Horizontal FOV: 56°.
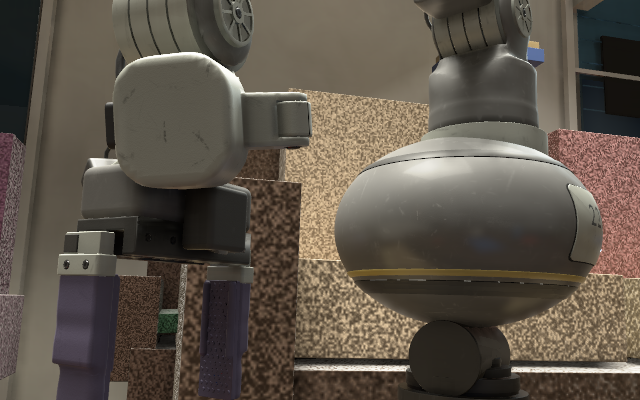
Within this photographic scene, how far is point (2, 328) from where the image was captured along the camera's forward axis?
154.3 centimetres

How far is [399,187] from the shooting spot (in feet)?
2.222

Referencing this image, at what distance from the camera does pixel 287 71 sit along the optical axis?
9.186 feet

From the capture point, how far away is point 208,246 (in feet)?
1.050

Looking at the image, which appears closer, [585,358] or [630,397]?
[630,397]

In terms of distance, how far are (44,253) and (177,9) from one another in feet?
7.734

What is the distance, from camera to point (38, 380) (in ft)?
7.711

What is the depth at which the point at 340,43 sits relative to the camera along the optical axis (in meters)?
2.887

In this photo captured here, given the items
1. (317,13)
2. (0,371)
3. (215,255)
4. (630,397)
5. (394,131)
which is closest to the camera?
(215,255)

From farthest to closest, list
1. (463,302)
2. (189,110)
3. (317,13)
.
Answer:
(317,13) > (463,302) > (189,110)

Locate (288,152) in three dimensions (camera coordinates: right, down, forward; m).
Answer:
(-0.091, -0.138, 1.729)

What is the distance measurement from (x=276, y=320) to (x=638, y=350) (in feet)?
2.909

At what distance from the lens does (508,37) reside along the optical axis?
30.39 inches

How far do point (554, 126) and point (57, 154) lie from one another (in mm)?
2408

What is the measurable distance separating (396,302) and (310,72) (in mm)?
2228

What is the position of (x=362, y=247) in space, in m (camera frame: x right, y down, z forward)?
(0.050, 0.056, 0.707)

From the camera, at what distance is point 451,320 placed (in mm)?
719

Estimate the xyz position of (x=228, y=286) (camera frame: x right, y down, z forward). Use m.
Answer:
(-0.060, 0.056, 0.388)

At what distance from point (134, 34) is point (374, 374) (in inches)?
31.01

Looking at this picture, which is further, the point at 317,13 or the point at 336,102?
the point at 317,13

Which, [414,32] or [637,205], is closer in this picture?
[637,205]

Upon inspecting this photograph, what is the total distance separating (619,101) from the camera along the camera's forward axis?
10.414 feet

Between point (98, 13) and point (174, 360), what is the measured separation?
5.830 feet
